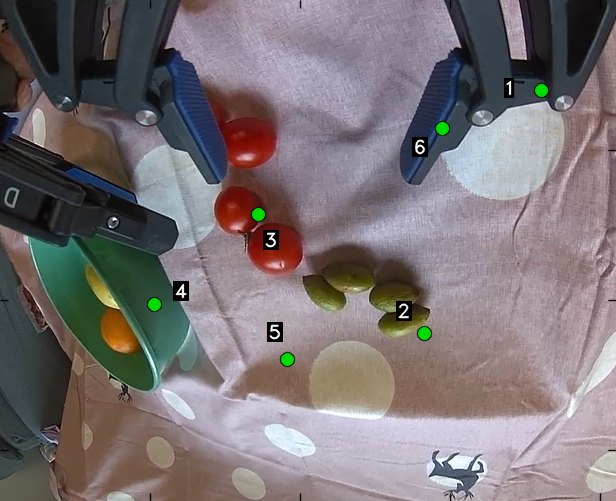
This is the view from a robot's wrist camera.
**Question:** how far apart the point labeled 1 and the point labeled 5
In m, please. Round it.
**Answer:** Straight line: 0.23m.

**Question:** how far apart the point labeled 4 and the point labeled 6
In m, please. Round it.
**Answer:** They're about 0.21m apart.

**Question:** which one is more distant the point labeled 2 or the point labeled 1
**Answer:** Farther: the point labeled 2

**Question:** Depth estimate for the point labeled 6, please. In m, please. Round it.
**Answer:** 0.08m or so.

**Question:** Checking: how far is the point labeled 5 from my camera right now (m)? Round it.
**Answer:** Close to 0.23m.

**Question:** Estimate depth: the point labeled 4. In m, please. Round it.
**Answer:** Around 0.21m.

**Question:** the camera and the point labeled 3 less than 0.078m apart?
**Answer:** no

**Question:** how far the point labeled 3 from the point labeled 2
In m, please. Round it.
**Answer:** Roughly 0.13m in a straight line.

